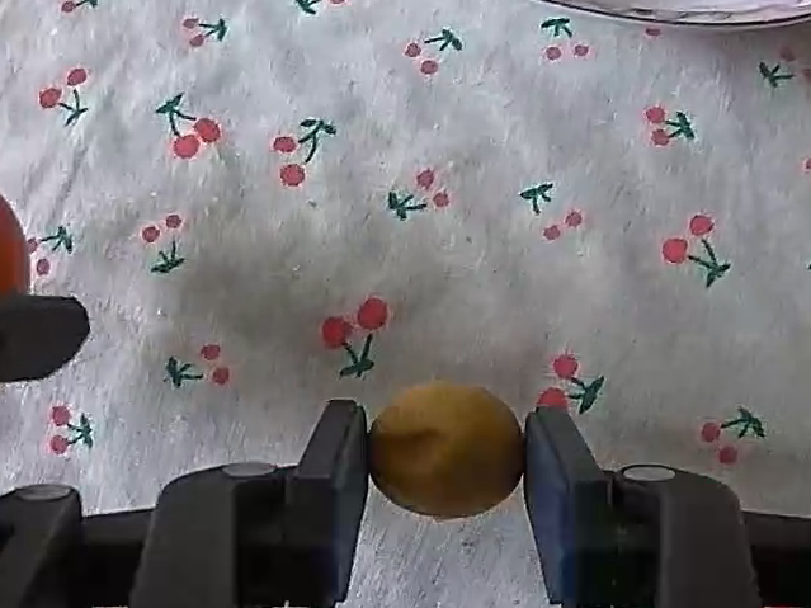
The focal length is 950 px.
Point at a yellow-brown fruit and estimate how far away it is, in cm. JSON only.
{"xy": [446, 451], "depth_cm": 13.7}
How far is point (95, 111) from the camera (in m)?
0.228
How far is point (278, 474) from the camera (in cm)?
10.6
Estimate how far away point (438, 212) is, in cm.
21.2
